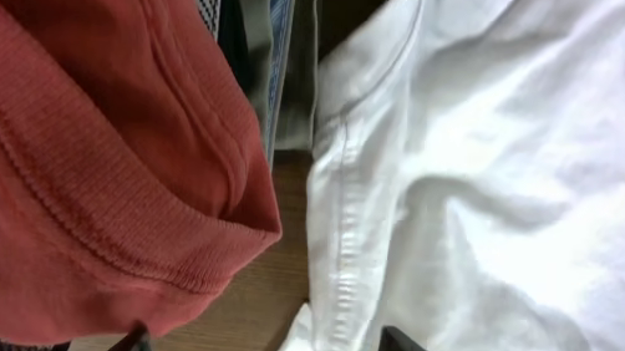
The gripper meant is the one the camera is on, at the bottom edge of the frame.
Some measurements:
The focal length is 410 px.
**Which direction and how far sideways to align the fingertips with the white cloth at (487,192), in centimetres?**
right by 10.4

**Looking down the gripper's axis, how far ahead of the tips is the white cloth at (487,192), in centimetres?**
10.3

